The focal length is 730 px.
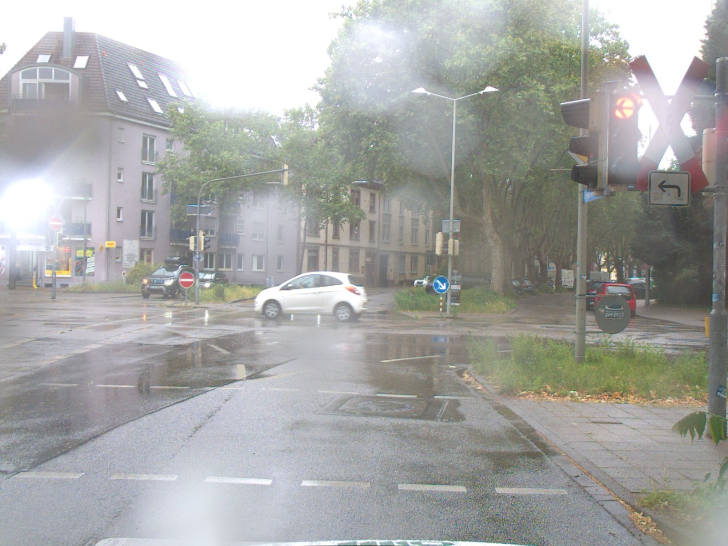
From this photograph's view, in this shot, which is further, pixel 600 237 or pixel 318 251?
pixel 318 251

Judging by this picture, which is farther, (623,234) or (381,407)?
(381,407)

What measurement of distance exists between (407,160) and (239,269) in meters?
25.4

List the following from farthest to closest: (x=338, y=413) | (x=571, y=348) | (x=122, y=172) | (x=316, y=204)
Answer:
(x=316, y=204) > (x=122, y=172) > (x=571, y=348) > (x=338, y=413)

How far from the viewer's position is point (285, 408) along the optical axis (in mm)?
7923

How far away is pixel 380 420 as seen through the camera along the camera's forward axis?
7722 mm

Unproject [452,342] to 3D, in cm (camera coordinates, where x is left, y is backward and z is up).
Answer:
(-331, -2761, -248)

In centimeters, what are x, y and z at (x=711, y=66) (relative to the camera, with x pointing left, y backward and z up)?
(-332, -705, 188)

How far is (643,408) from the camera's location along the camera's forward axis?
8551 mm

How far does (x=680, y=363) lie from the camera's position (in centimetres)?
1011

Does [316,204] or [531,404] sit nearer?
[531,404]

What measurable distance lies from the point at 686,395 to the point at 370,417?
4.33m

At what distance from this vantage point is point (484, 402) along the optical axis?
8.73 m

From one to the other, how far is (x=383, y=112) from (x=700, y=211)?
1957 centimetres

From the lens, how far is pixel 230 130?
5143 centimetres

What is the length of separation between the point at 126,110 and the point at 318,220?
18.1 metres

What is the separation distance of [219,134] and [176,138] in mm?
7753

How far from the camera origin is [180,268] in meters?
29.7

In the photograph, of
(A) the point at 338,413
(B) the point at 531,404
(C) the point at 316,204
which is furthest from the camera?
(C) the point at 316,204

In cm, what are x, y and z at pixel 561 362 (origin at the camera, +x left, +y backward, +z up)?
(-299, -1117, -129)

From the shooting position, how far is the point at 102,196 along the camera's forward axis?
5247cm

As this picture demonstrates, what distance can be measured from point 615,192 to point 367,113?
3236cm

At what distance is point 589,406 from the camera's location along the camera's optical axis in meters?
8.53
